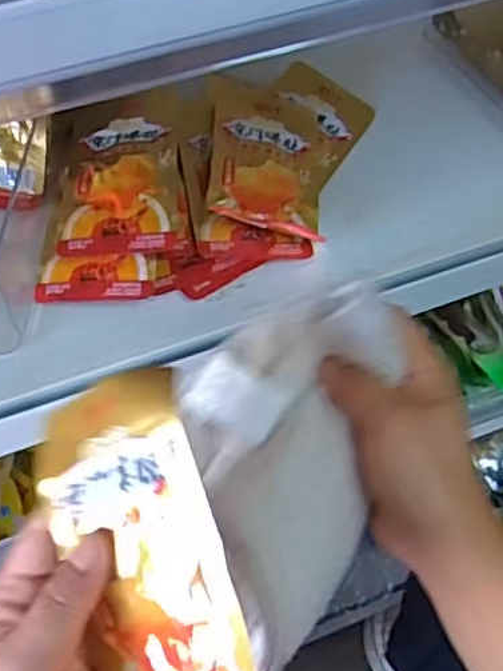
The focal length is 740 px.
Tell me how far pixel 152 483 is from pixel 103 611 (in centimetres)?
6.0

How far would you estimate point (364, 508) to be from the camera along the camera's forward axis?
0.361 metres

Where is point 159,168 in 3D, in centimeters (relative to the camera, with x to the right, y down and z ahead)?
(-6.3, -11.5, 50.0)

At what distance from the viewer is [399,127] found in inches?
22.81

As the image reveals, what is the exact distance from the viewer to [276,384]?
374 millimetres

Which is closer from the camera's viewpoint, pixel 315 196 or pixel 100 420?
pixel 100 420

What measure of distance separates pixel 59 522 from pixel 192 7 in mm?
212

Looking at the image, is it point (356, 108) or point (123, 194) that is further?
point (356, 108)

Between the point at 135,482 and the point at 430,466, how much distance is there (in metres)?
0.136

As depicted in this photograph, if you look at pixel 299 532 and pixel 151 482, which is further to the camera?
pixel 299 532

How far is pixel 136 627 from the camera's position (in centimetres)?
29.3

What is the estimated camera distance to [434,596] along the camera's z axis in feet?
1.149

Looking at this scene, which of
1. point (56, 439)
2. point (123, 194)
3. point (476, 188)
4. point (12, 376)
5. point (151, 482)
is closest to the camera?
point (151, 482)

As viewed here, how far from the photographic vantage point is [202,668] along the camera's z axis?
0.276 m

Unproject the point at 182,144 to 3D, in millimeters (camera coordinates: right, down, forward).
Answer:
(-51, -140, 536)

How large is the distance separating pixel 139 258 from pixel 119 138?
11.4cm

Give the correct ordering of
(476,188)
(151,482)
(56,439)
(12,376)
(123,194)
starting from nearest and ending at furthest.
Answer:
1. (151,482)
2. (56,439)
3. (12,376)
4. (123,194)
5. (476,188)

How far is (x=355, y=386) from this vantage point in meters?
0.362

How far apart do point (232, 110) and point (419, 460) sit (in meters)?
0.315

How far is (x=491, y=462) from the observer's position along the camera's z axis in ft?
3.431

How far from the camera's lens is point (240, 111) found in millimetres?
546

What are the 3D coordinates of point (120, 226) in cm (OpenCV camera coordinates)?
(-8.5, -7.1, 47.5)
